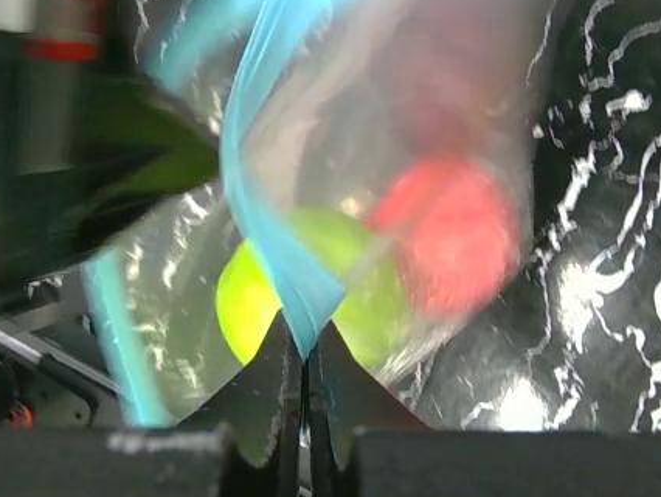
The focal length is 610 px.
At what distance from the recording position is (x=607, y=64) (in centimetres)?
36.8

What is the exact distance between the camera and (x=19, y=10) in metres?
0.113

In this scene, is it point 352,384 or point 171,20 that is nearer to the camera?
point 352,384

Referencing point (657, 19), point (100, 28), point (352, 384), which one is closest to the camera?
point (352, 384)

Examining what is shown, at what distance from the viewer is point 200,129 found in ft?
0.658

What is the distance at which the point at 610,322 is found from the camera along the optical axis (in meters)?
0.370

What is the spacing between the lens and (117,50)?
149mm

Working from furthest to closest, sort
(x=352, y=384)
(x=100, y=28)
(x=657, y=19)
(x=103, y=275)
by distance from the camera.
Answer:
1. (x=103, y=275)
2. (x=657, y=19)
3. (x=100, y=28)
4. (x=352, y=384)

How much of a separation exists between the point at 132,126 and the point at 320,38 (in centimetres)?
28.2

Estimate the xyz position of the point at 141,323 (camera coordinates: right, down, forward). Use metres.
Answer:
(-0.151, 0.060, 0.481)

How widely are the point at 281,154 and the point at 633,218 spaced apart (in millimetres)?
231

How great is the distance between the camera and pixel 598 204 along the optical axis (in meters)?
0.371

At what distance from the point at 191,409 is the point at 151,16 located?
0.310 m

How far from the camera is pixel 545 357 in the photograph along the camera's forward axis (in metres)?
0.383

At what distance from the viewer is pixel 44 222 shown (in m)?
0.151

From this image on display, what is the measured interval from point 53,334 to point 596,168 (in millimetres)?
439

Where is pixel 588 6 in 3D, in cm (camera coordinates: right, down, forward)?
(15.7, -14.7, 37.1)

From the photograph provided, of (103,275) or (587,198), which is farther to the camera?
(103,275)

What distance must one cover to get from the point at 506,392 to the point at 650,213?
13.9cm

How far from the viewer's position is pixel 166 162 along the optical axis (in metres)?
0.197

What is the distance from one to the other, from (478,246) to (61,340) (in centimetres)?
35.6

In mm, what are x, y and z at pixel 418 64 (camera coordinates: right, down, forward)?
(58, -123, 406)

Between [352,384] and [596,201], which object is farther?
[596,201]
